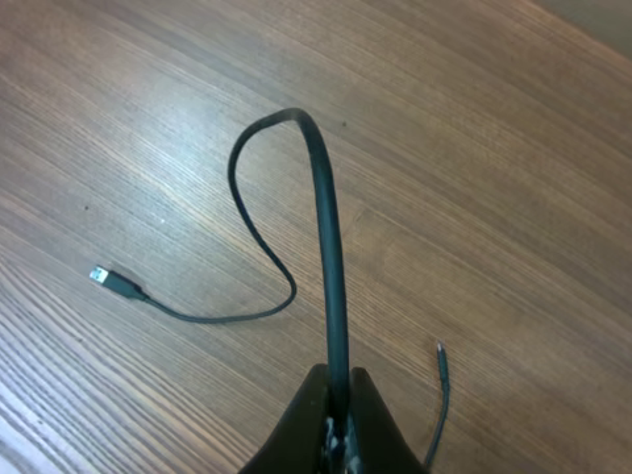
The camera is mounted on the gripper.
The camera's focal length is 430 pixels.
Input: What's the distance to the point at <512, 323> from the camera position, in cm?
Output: 36.9 cm
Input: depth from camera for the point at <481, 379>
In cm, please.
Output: 36.1 cm
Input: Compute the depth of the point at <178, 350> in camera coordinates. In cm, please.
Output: 37.3 cm
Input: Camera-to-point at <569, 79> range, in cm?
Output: 41.1 cm
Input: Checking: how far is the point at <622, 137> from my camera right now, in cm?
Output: 39.8 cm
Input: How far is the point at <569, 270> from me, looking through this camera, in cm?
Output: 37.6 cm
